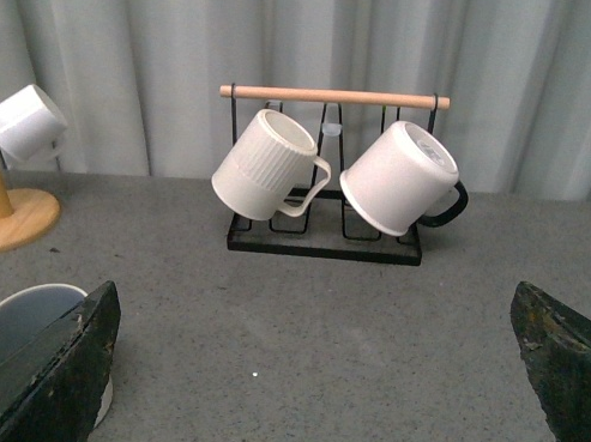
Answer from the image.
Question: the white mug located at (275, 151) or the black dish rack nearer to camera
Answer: The white mug is closest.

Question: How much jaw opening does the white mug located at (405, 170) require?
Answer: Just about 4.3in.

